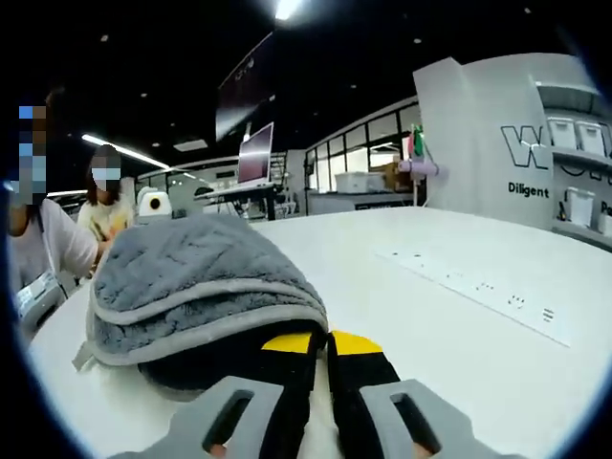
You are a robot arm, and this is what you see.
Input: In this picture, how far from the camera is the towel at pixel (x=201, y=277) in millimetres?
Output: The towel at pixel (x=201, y=277) appears at a camera distance of 91 mm.
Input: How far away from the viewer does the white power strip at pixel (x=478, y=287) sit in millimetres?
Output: The camera is separated from the white power strip at pixel (x=478, y=287) by 167 mm.
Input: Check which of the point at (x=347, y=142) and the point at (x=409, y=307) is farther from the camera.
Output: As for the point at (x=347, y=142) and the point at (x=409, y=307), the farther away is the point at (x=347, y=142).
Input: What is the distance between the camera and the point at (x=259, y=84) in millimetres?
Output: The point at (x=259, y=84) has a depth from the camera of 561 mm.
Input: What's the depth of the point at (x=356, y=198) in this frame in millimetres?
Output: Seen from the camera, the point at (x=356, y=198) lies at a depth of 2121 mm.
